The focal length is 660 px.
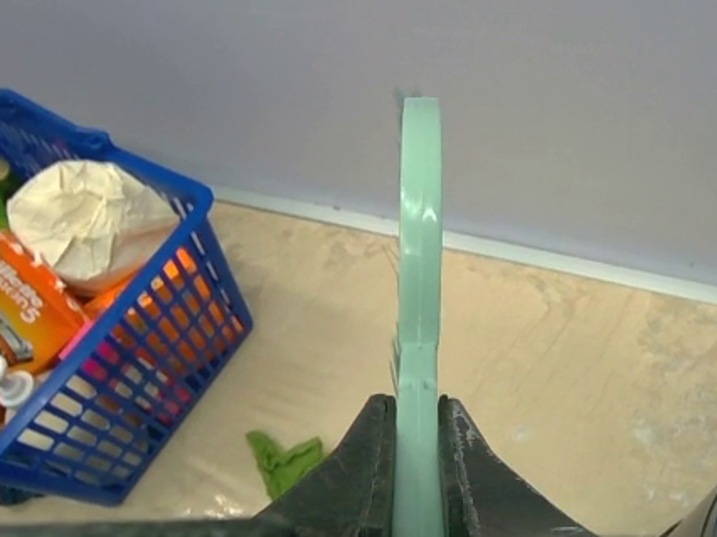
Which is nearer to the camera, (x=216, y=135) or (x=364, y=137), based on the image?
(x=364, y=137)

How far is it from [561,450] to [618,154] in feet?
0.874

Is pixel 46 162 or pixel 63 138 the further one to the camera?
pixel 46 162

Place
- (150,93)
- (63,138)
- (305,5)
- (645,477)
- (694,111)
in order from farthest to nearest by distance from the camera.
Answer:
(150,93)
(63,138)
(305,5)
(645,477)
(694,111)

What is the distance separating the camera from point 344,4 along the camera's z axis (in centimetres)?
56.7

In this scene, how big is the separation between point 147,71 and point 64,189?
229 mm

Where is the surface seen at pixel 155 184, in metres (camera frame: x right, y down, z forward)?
(-0.171, -0.070, 0.591)

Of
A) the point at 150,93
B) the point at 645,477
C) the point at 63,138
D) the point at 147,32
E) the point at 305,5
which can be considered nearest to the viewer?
the point at 645,477

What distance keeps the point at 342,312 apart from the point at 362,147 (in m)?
0.172

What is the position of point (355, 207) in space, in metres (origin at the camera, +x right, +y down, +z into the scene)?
(-0.001, -0.068, 0.779)

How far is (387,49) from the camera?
1.926 feet

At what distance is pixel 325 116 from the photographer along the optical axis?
690 millimetres

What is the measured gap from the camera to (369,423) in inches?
4.97

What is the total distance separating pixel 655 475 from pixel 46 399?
0.486 meters

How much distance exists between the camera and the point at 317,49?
24.39 inches

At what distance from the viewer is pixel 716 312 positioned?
61.0 centimetres

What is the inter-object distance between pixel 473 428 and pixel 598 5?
17.14 inches

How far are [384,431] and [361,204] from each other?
2.171 feet

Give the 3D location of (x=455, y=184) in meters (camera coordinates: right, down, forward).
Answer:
(0.101, -0.086, 0.689)

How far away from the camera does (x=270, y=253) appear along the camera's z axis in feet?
2.543

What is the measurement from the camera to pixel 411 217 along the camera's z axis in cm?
14.5

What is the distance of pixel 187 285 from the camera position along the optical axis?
1.922ft

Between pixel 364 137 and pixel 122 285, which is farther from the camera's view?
pixel 364 137
